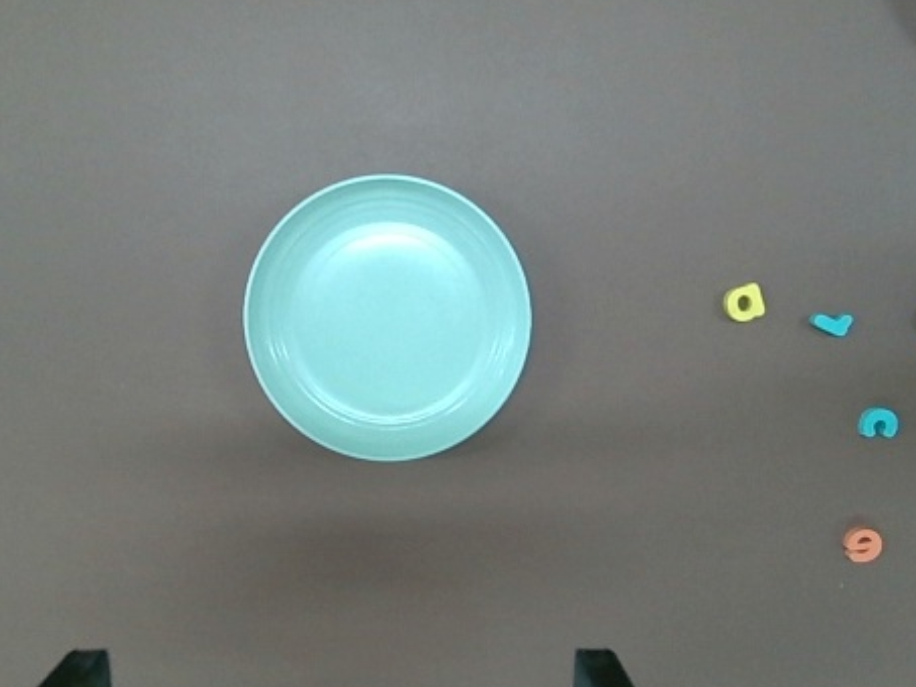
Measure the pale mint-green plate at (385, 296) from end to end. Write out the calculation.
True size ≈ 19.6 cm
Edges: (245, 318), (530, 318)
Size in pixels = 530 - 245 = 285 px
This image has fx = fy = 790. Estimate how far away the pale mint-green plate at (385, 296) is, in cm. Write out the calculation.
Distance from the camera = focal length · true size / size in pixels = 790 · 19.6 / 285 = 54.3 cm
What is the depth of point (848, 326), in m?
0.553
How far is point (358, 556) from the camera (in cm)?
59.0
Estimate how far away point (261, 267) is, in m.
0.534
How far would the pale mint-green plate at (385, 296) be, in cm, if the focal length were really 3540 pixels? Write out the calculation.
Distance from the camera = focal length · true size / size in pixels = 3540 · 19.6 / 285 = 243.5 cm
